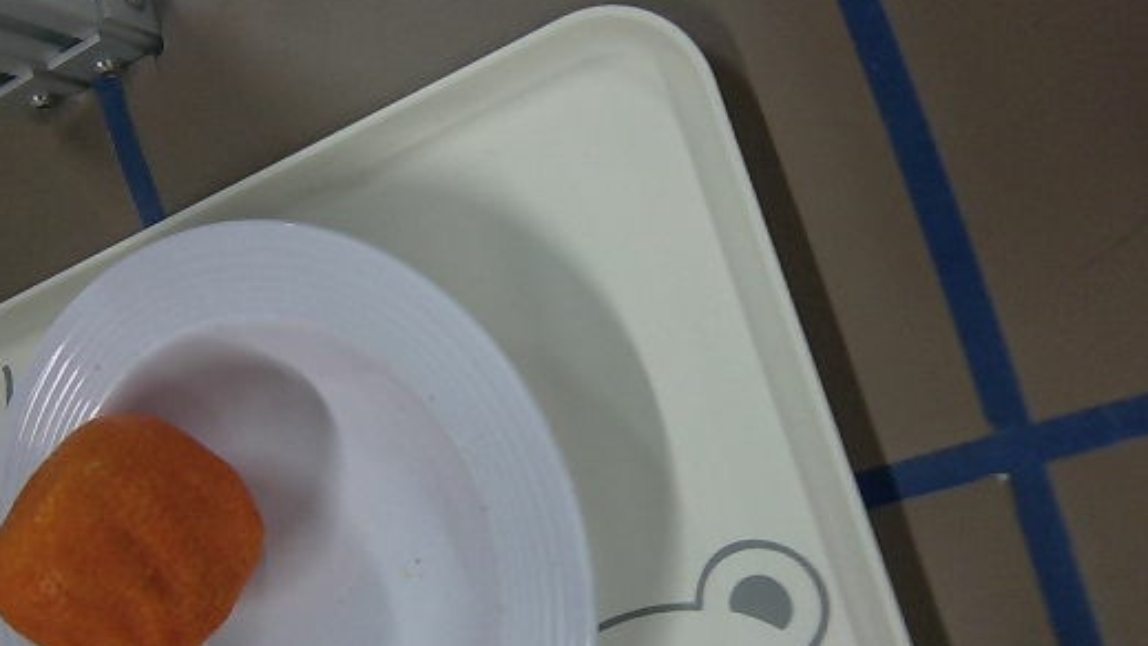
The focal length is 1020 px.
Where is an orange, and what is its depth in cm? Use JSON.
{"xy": [127, 547], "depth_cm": 28.2}
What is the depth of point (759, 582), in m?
0.29
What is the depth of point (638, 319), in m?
0.30
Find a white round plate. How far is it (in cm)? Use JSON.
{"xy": [419, 598], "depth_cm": 32.4}
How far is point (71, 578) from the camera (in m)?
0.28
